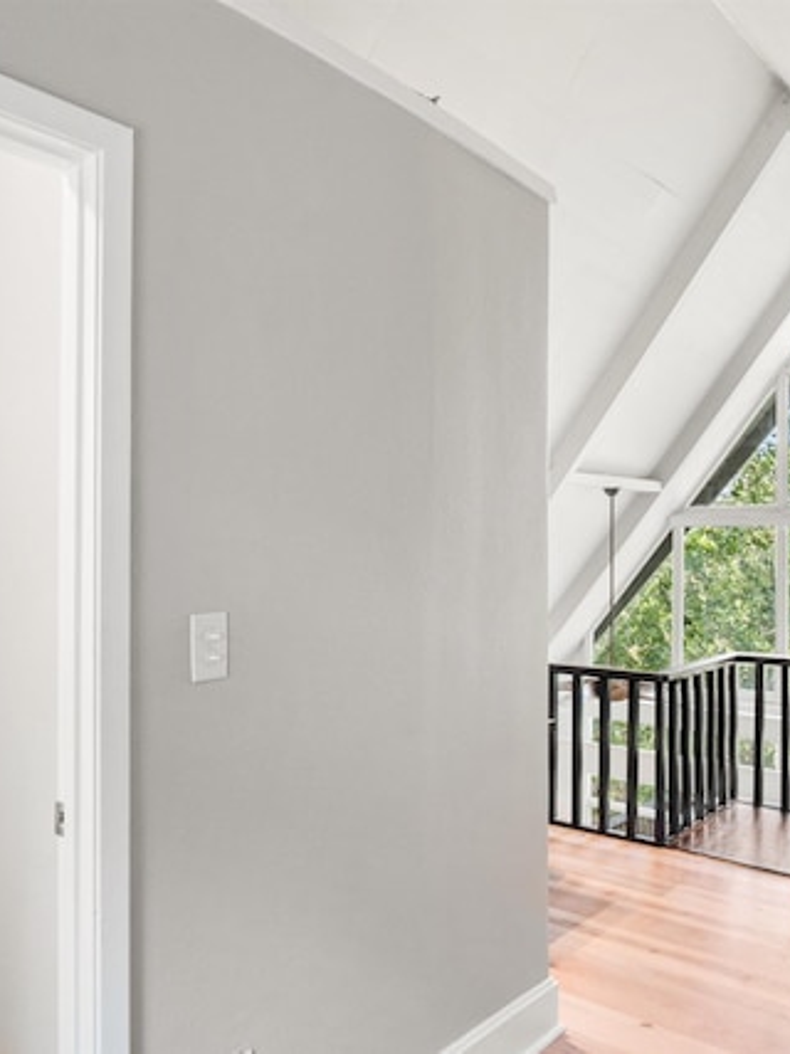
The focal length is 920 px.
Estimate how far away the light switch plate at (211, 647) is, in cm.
169.1
